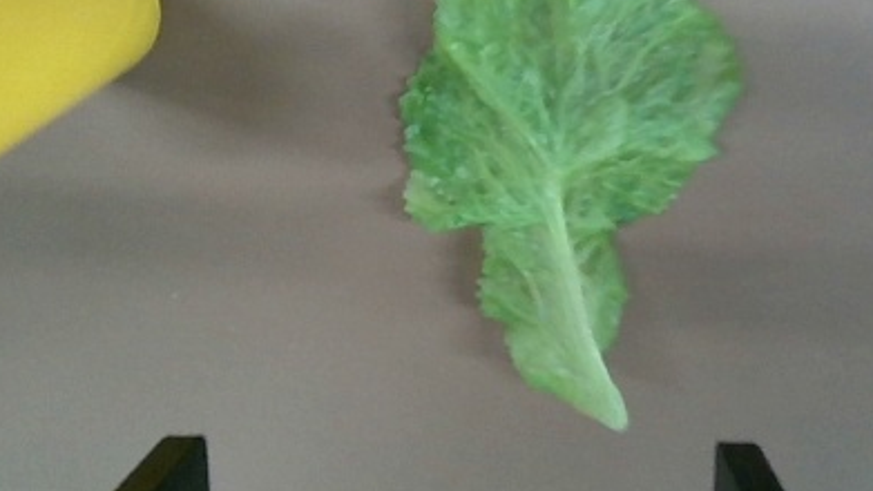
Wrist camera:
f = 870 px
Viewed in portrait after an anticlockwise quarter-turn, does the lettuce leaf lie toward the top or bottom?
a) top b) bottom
a)

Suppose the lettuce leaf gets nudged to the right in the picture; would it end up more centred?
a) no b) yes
a)

